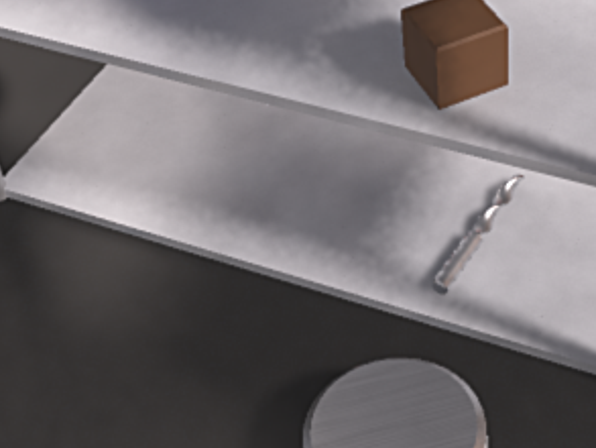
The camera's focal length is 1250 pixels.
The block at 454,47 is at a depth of 54 cm.
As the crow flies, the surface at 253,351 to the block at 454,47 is 21 cm.
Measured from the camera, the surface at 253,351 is 66 cm away.
